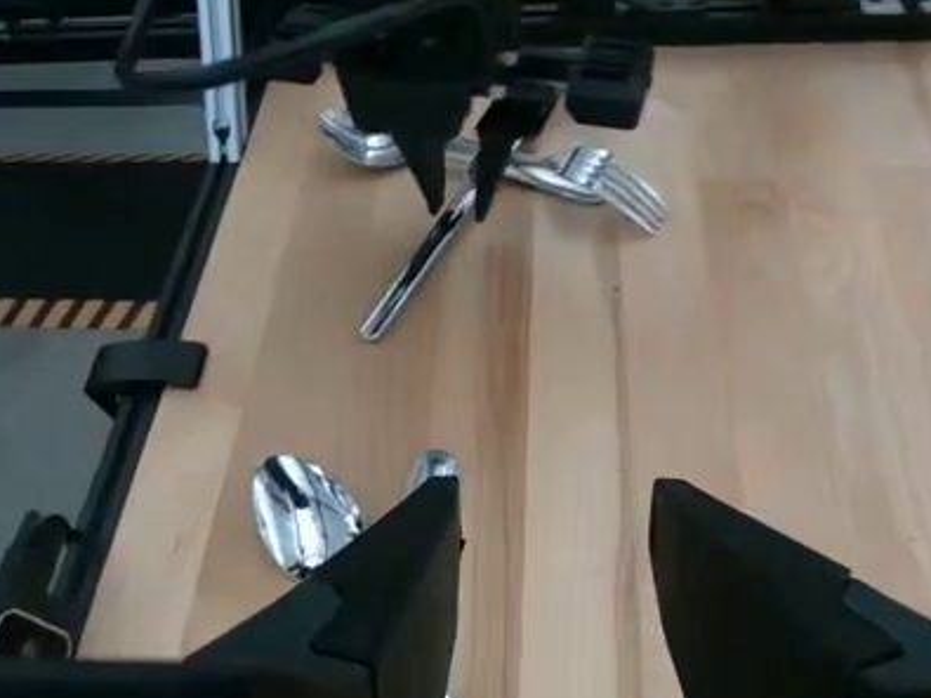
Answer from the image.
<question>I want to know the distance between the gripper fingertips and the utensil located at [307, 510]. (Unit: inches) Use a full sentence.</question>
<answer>The straight-line distance between the gripper tips and the utensil located at [307, 510] is 9.1 inches.</answer>
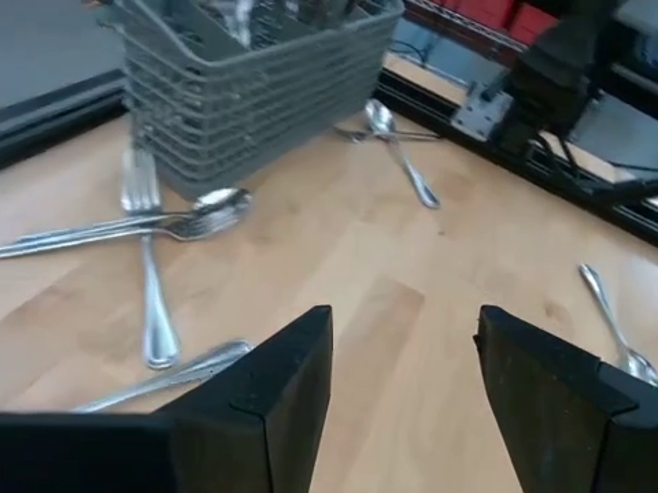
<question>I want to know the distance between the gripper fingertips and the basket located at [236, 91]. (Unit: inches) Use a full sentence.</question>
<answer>The straight-line distance between the gripper tips and the basket located at [236, 91] is 11.9 inches.</answer>
